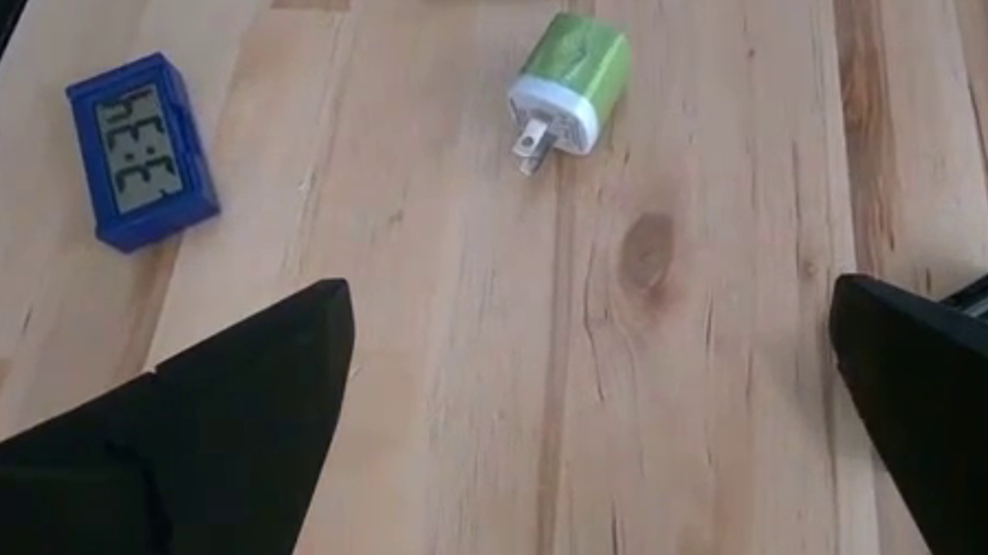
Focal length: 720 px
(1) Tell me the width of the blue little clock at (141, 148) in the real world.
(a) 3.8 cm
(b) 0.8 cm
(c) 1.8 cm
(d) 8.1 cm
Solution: a
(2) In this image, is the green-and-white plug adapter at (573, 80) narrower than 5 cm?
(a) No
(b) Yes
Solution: b
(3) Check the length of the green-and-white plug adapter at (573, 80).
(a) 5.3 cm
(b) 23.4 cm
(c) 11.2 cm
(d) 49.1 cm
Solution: a
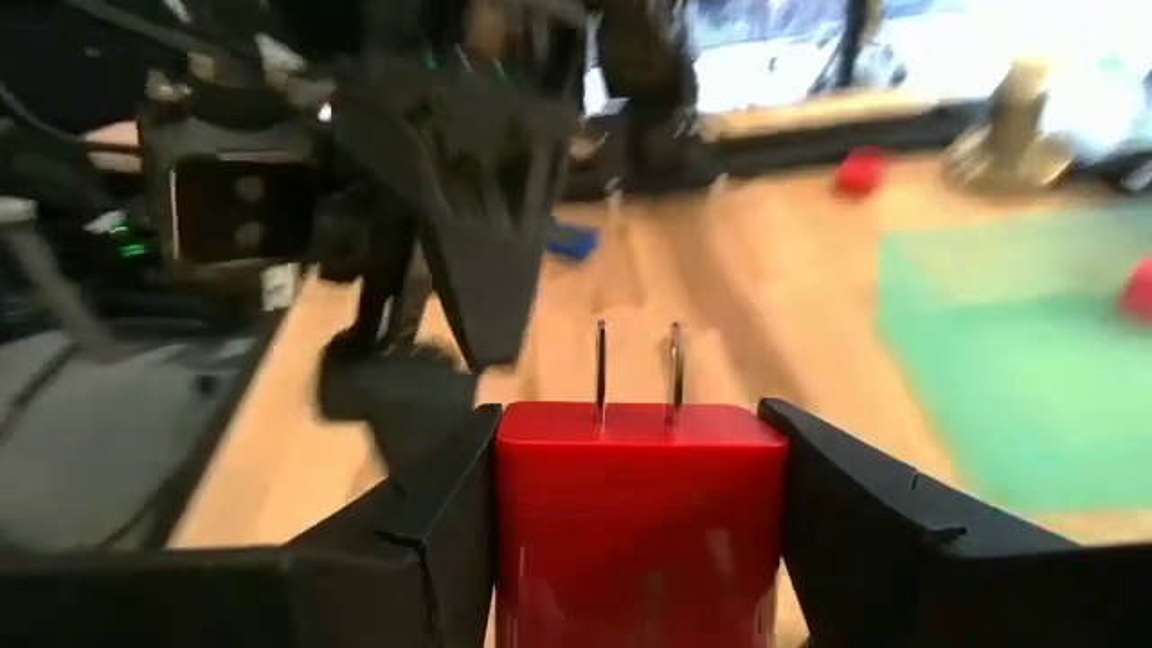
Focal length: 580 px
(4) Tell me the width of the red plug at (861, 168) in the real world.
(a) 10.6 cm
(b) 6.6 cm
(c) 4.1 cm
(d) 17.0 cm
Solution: c
